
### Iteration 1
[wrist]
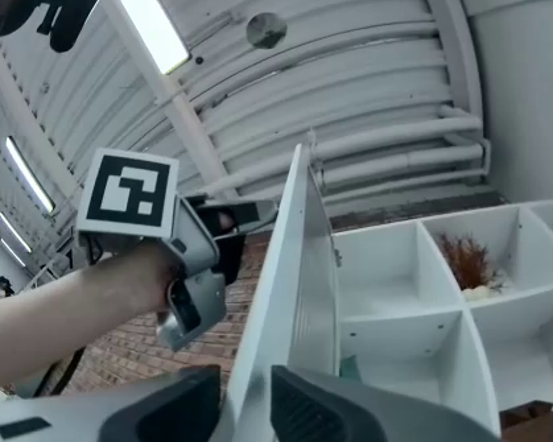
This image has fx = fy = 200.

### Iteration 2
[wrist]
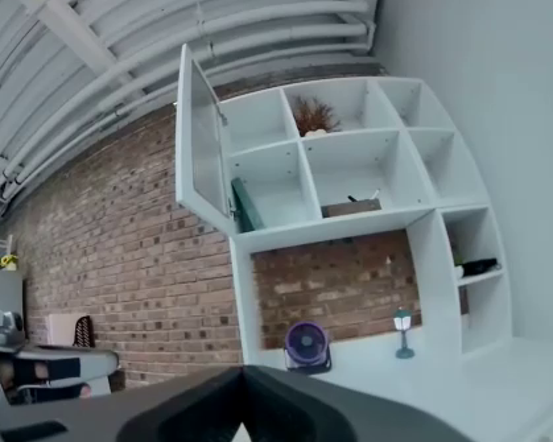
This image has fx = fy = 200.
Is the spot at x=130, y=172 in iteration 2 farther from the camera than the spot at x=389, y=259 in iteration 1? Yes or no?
Yes

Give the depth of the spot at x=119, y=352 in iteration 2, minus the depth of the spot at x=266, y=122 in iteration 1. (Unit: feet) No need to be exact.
-2 ft

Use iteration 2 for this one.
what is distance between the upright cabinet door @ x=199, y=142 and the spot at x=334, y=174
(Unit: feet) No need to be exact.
2 ft

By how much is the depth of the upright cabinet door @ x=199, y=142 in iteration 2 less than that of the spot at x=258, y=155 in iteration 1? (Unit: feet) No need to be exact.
3 ft

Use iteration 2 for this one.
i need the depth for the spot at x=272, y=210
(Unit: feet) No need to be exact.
3 ft

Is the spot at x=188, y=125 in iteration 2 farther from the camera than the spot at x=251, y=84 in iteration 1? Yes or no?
No

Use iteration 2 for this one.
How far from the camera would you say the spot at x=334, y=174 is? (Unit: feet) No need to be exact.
3 ft

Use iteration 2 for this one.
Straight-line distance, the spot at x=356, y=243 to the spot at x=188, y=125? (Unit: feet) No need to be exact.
3 ft

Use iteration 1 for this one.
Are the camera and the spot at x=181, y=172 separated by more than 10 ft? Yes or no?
No

